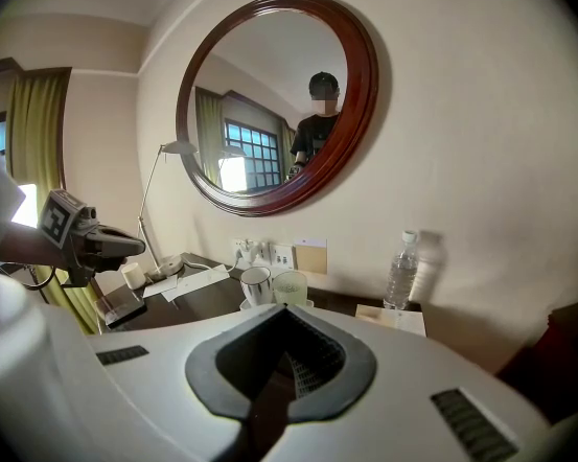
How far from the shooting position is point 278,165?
419 mm

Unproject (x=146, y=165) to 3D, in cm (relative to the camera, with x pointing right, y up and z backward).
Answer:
(-104.5, 46.5, -86.1)

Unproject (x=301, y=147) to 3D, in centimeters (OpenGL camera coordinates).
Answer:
(3.3, 21.3, -37.2)

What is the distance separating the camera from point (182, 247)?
89.2 centimetres

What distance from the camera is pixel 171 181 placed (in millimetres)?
732

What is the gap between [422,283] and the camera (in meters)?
0.347

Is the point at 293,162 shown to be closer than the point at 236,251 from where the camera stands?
Yes

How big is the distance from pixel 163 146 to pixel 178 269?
541 millimetres

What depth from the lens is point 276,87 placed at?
340mm

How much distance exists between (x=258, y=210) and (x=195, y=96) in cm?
58.8

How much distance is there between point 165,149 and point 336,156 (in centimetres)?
48.9

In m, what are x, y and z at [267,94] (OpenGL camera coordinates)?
(-0.063, 0.391, -0.359)

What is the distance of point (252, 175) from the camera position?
0.471 m

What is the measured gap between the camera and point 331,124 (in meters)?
0.320

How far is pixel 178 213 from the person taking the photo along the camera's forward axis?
79.2 centimetres

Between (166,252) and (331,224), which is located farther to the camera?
(166,252)

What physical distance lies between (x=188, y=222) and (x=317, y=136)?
2.492ft

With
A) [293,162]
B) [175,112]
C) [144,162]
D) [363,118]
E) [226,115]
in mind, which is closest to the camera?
[363,118]

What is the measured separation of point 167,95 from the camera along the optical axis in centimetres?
55.8

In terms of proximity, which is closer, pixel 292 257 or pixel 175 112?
pixel 292 257

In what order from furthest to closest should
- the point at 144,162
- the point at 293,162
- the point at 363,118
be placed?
the point at 144,162 → the point at 293,162 → the point at 363,118

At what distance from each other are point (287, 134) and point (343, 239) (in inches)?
12.67

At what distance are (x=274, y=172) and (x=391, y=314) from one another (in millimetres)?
491
